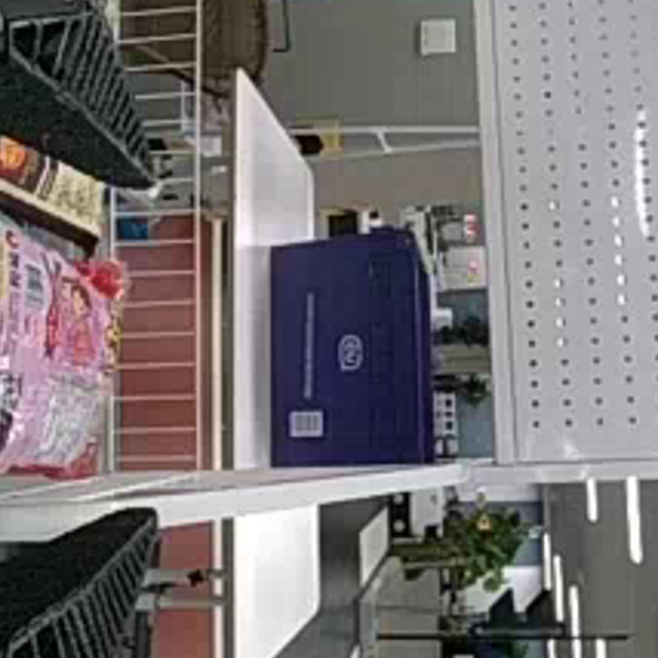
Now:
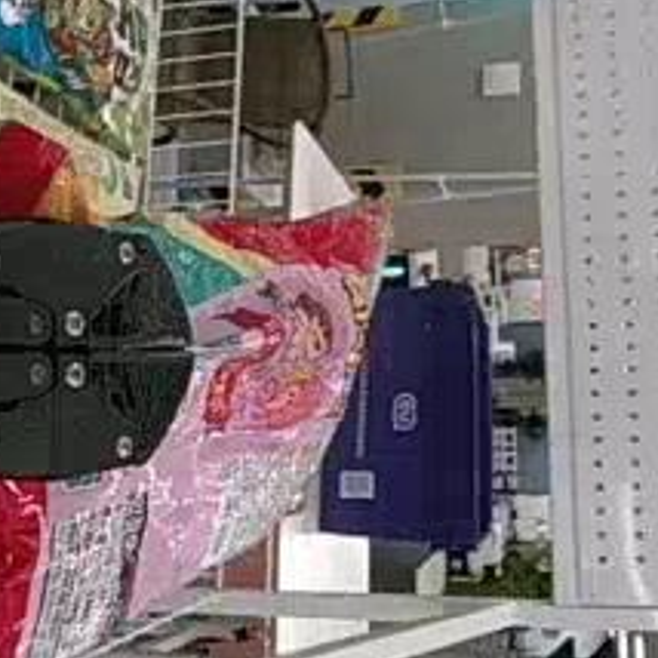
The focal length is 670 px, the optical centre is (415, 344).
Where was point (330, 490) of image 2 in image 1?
[282, 429]
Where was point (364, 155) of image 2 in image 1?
[303, 110]
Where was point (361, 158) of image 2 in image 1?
[300, 114]
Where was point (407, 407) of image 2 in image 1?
[352, 348]
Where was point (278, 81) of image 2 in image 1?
[216, 32]
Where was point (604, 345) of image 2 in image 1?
[537, 244]
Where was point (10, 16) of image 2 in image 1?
out of view
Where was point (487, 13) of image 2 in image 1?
out of view
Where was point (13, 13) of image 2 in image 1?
out of view
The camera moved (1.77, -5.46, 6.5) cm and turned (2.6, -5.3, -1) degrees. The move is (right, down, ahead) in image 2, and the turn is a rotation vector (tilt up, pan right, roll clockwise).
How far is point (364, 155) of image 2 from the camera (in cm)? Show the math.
Match in image 1: (303, 110)
Lens distortion: small
Without the rotation = (303, 110) rotated by (-2.6, 5.3, 1) degrees = (371, 145)
Parallax in y = 145 − 155 = -10 px
Pixels from centre = 145 − 344 = -199 px
Depth = (focal length × move down − pixels from centre × move ahead) / parallax = (670 × (-5.46) − (-199) × 6.5) / (-10) = (-3658.2 − (-1293.5)) / (-10) = -2364.7 / (-10) = 236.5 cm
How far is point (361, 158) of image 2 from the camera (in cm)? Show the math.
Match in image 1: (300, 114)
Lens distortion: small
Without the rotation = (300, 114) rotated by (-2.6, 5.3, 1) degrees = (368, 148)
Parallax in y = 148 − 158 = -10 px
Pixels from centre = 148 − 344 = -196 px
Depth = (focal length × move down − pixels from centre × move ahead) / parallax = (670 × (-5.46) − (-196) × 6.5) / (-10) = (-3658.2 − (-1274)) / (-10) = -2384.2 / (-10) = 238.4 cm
